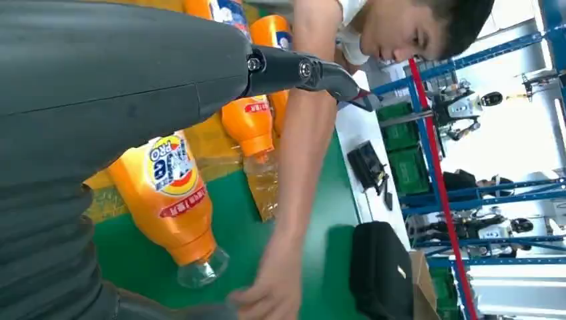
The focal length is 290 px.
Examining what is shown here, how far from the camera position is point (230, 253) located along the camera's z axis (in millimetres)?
433

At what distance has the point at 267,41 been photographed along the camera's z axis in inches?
20.72

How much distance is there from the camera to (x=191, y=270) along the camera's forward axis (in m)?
0.32

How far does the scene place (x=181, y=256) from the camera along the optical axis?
30.7 centimetres

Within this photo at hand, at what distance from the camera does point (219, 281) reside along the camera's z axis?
401 millimetres

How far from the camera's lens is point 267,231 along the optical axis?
0.52 m

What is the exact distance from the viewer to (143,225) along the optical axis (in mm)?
285
